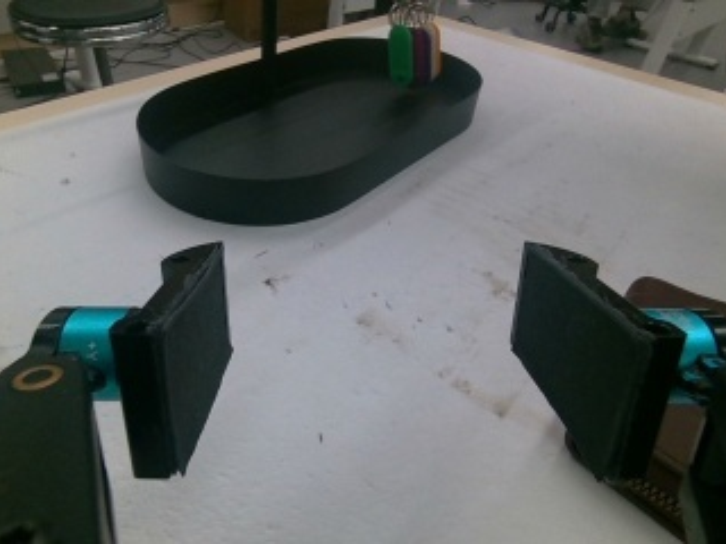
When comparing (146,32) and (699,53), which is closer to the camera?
(146,32)

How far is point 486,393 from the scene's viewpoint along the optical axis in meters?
0.206

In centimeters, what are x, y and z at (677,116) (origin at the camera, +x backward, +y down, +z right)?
(-46.3, -14.1, 28.3)

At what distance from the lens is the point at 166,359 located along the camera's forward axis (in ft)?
0.235

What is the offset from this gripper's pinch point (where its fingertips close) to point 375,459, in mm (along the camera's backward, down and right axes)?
(-64, 60, 3)

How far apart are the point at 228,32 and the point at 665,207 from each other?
2.683 metres

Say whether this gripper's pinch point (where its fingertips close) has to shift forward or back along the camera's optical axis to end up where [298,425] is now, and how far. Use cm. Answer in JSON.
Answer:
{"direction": "forward", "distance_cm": 7.0}

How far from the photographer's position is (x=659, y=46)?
2.413 m

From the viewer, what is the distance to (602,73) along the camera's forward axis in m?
0.538

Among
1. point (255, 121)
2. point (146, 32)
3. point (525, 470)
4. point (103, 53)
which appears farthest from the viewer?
point (103, 53)

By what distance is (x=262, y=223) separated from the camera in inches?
10.70

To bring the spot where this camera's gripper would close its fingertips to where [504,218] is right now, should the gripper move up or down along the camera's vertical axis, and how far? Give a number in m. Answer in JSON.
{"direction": "up", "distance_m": 0.040}

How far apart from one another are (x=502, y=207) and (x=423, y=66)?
0.170 metres

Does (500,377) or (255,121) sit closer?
(500,377)

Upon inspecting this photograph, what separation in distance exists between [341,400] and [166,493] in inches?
2.78

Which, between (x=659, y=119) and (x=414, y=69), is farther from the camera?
(x=659, y=119)

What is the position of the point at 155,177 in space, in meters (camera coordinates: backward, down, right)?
(-0.276, -0.054, -0.120)

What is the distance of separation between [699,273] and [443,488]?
0.209m

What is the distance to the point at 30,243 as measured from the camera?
0.242 meters

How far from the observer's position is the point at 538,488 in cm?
17.7

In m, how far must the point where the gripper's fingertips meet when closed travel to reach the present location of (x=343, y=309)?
0.119

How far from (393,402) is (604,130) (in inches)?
13.40

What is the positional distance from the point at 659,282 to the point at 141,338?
0.233m

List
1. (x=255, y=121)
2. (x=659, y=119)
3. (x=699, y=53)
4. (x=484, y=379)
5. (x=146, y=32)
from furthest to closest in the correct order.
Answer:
(x=699, y=53) → (x=146, y=32) → (x=659, y=119) → (x=255, y=121) → (x=484, y=379)

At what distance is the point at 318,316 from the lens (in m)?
0.227

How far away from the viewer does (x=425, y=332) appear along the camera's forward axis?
0.228 meters

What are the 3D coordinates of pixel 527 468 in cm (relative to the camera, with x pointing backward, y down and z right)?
(-18.2, 7.1, 5.9)
